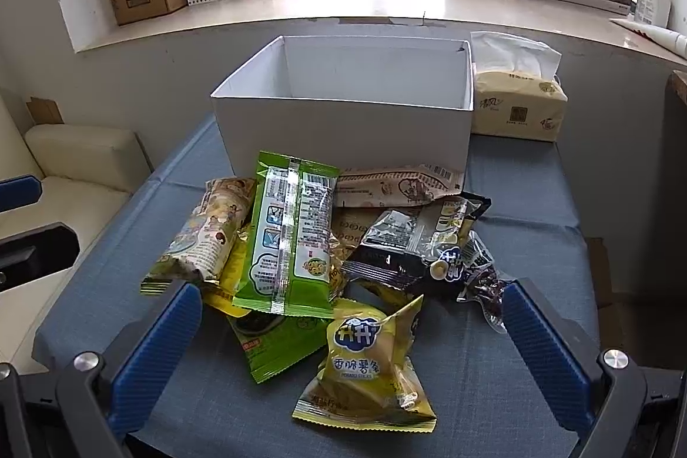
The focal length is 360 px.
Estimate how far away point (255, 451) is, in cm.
21.3
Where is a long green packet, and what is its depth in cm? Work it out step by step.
Location: (284, 277)
Edges: (249, 229), (328, 243)
Size in the image = √((328 − 249)² + (243 − 229)²) = 80 px
Actual size ≈ 6.7 cm
Depth = focal length × actual size ÷ size in the image = 360 × 6.7 ÷ 80 = 30.1 cm
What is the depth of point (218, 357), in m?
0.277
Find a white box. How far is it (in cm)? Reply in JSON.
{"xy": [347, 110], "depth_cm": 35.2}
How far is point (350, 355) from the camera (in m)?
0.234
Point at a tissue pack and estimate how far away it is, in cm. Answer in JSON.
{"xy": [519, 97], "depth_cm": 43.6}
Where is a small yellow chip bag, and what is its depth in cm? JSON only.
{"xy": [366, 386], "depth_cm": 21.7}
